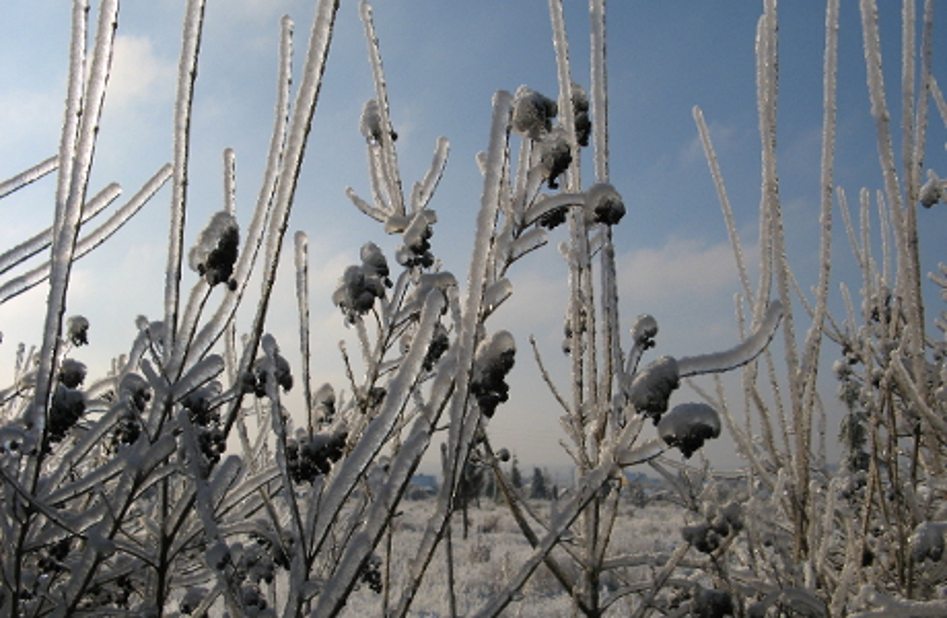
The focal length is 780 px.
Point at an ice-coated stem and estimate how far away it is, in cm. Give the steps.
Position in the image: (262, 202)
Edges: (200, 355), (291, 21)
Span in the image = sqrt((291 - 200)^2 + (355 - 21)^2) = 346 px
Actual span: about 16.5 cm
Distance from the camera = focal length * actual span / span in the image = 780 * 16.5 / 346 = 37.2 cm
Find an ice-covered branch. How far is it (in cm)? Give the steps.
Position in the image: (735, 351)
Edges: (680, 375), (781, 318)
Span in the image = sqrt((781 - 680)^2 + (375 - 318)^2) = 116 px
Actual span: about 5.0 cm
Distance from the camera = focal length * actual span / span in the image = 780 * 5.0 / 116 = 33.6 cm
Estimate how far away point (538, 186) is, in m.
0.375
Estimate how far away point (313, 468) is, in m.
0.411
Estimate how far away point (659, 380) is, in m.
0.326
